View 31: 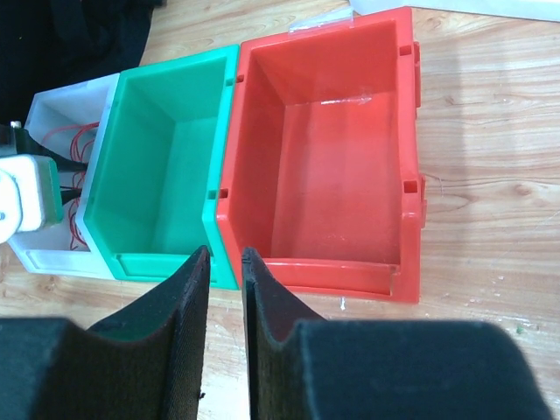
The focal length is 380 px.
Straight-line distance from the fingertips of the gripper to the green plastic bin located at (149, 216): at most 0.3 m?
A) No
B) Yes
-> B
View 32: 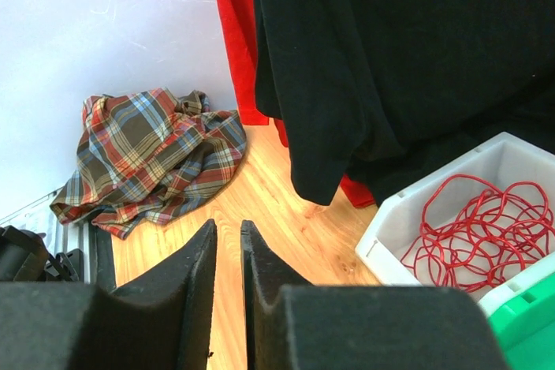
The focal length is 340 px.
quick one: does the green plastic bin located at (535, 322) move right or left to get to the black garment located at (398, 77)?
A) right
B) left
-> B
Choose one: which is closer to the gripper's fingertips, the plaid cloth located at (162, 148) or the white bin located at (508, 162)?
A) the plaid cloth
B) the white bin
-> B
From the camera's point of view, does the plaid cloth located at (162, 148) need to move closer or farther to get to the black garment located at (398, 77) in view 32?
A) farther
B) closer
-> B
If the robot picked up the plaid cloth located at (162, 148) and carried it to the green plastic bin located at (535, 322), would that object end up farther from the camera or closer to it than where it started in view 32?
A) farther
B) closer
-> B
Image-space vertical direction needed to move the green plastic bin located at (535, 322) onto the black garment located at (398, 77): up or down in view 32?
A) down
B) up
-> B
